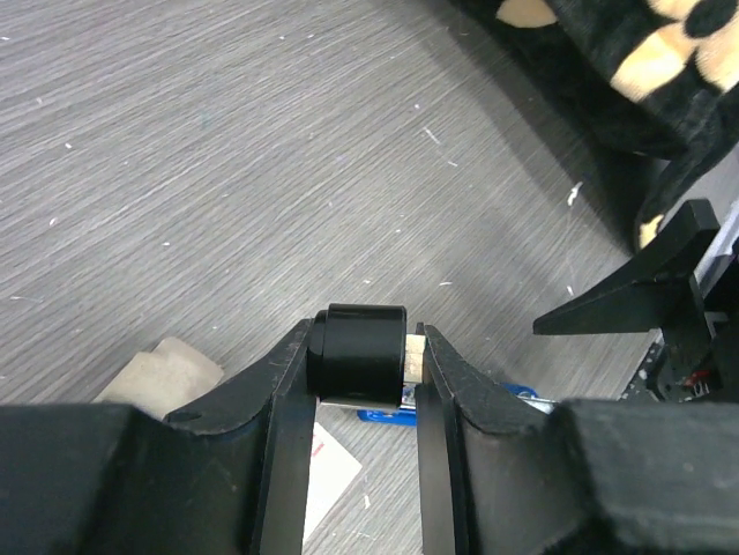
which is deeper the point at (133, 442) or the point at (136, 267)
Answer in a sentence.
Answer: Out of the point at (133, 442) and the point at (136, 267), the one further from the camera is the point at (136, 267).
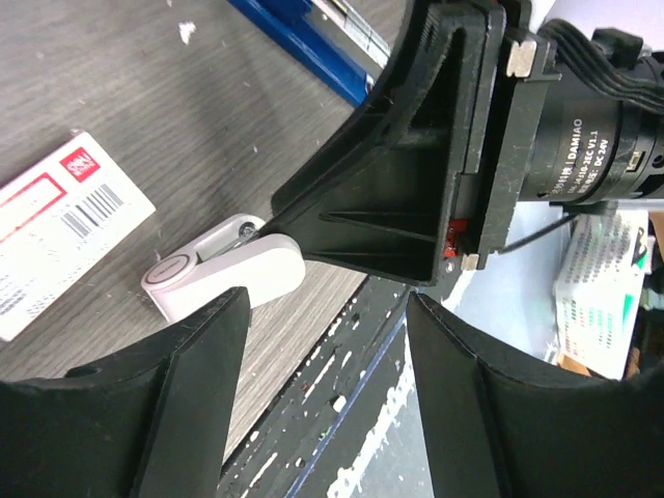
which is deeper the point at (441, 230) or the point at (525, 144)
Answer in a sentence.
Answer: Out of the point at (441, 230) and the point at (525, 144), the one further from the camera is the point at (441, 230).
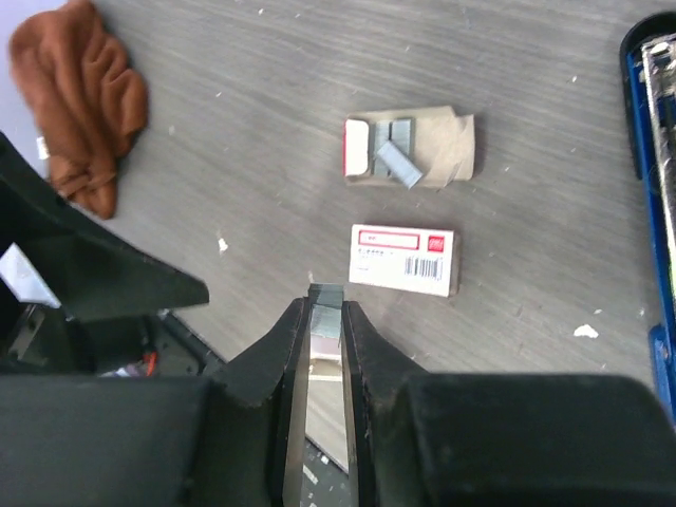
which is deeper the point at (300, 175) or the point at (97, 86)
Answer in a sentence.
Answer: Out of the point at (300, 175) and the point at (97, 86), the one further from the camera is the point at (97, 86).
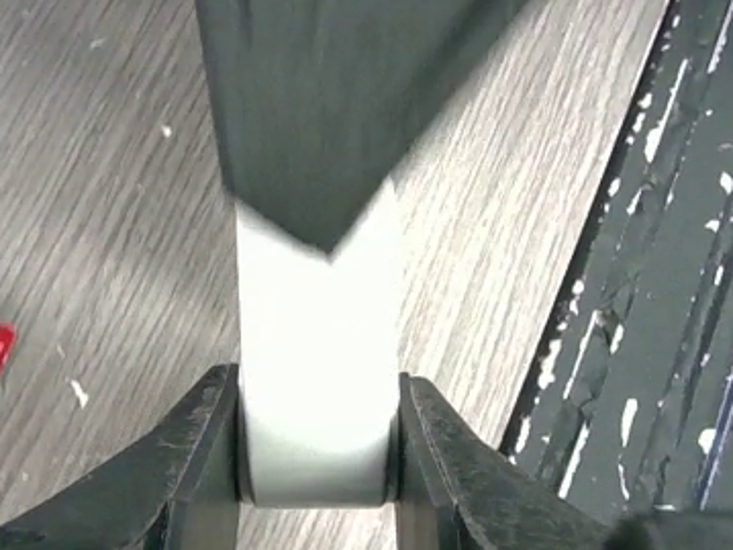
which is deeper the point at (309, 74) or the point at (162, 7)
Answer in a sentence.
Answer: Out of the point at (309, 74) and the point at (162, 7), the one further from the camera is the point at (162, 7).
